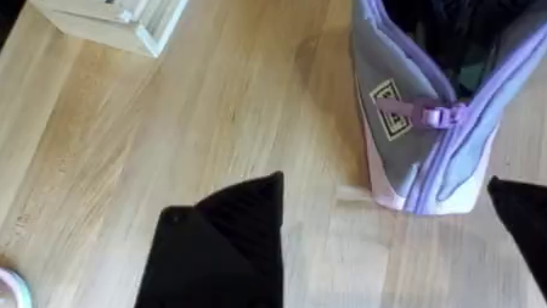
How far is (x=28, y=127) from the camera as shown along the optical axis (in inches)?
16.35

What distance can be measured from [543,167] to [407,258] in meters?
0.119

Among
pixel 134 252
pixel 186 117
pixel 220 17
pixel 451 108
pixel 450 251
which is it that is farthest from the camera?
pixel 220 17

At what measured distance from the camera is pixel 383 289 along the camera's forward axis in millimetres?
307

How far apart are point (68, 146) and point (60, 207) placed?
2.18 inches

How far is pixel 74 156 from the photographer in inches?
15.52

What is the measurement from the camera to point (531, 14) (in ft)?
0.883

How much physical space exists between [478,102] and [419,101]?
3.3 cm

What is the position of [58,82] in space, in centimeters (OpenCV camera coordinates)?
(-20.3, -6.8, 42.7)

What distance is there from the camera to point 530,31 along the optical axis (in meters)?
0.256

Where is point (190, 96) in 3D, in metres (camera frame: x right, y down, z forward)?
(-0.073, -0.050, 0.393)

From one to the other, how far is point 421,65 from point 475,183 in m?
0.095

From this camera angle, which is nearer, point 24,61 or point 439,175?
point 439,175

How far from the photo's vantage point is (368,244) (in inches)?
12.57

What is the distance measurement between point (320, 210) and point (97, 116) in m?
0.219

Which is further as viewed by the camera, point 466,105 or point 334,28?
point 334,28

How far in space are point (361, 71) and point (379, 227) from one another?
113mm

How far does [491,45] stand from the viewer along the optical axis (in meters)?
0.293

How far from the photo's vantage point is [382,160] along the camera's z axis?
0.304 meters

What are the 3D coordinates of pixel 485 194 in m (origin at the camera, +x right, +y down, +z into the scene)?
(0.154, 0.029, 0.316)

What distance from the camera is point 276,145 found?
1.186 ft

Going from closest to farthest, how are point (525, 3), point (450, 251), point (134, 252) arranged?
point (525, 3) < point (450, 251) < point (134, 252)
